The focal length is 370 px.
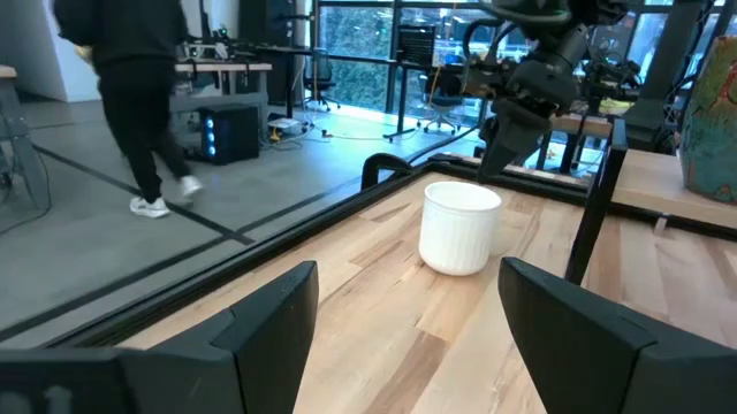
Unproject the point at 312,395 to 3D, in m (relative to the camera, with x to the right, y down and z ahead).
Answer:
(-0.045, 0.138, 0.277)

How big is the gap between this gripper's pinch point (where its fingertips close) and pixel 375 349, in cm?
23.8

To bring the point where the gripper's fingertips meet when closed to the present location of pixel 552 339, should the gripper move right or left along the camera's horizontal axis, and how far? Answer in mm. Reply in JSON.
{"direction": "right", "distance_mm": 28}

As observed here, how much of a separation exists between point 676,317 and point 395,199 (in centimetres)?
40.9

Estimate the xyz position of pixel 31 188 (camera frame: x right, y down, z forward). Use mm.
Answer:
(-2023, -134, 2189)

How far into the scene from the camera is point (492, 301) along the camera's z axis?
0.398 metres

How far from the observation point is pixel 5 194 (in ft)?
7.728

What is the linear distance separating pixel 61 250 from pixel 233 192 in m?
1.125

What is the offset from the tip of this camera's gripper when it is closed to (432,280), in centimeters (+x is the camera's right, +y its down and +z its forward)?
(5.9, 6.1, 32.1)

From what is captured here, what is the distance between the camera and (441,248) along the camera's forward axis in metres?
0.421

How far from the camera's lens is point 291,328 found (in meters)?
0.082

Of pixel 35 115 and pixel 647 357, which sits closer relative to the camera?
pixel 647 357

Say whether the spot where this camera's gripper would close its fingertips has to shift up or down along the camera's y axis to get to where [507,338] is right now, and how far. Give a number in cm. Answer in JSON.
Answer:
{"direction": "down", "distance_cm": 10.0}

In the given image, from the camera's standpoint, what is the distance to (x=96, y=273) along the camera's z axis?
168.5cm

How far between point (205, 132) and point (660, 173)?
3436mm

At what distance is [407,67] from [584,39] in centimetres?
411.8

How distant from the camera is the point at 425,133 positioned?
15.840ft

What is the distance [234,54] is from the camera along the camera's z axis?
3.573 metres

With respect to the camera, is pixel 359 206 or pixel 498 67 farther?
pixel 359 206

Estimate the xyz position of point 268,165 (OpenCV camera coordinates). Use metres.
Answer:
(-0.961, -0.424, 3.461)

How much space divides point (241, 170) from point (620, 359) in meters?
3.408

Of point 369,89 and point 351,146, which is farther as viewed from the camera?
point 369,89

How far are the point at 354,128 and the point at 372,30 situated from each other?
1.201 metres

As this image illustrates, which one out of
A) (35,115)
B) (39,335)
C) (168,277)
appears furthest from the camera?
(35,115)

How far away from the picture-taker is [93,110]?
443.8 centimetres

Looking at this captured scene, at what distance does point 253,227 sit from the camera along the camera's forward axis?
7.556ft

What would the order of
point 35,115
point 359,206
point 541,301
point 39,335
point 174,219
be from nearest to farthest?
point 541,301 → point 359,206 → point 39,335 → point 174,219 → point 35,115
